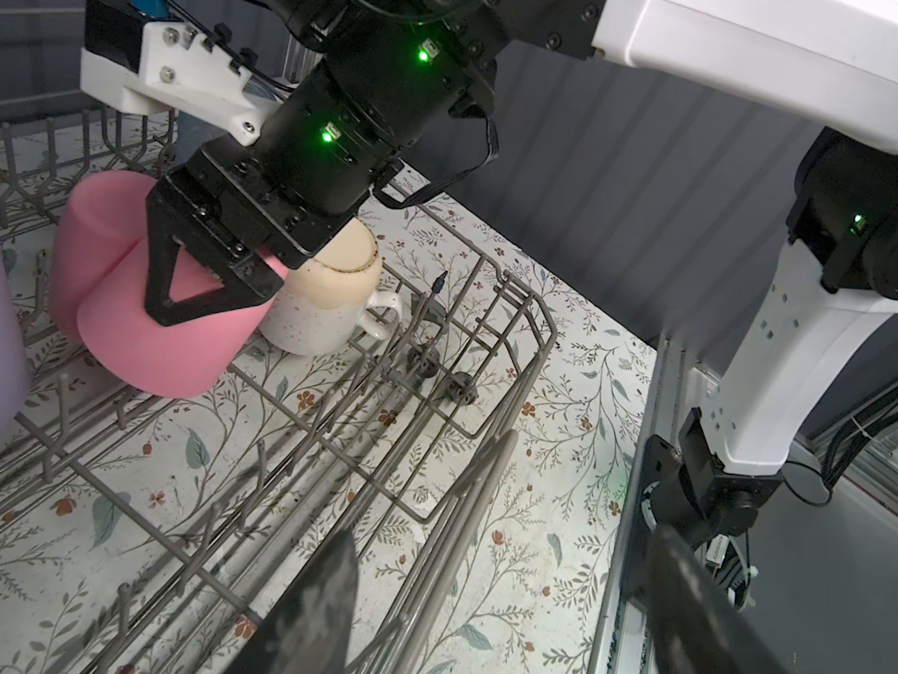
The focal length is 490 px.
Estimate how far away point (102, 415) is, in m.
0.356
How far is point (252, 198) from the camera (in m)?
0.222
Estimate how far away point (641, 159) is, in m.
0.679
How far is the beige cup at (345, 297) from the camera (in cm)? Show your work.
Physical size ≈ 10.5 cm
Endpoints: (284, 349), (382, 267)
Apparent size = √((382 − 284)² + (349 − 267)²) = 128 px
Depth = focal length × physical size ÷ apparent size = 490 × 10.5 ÷ 128 = 40.2 cm
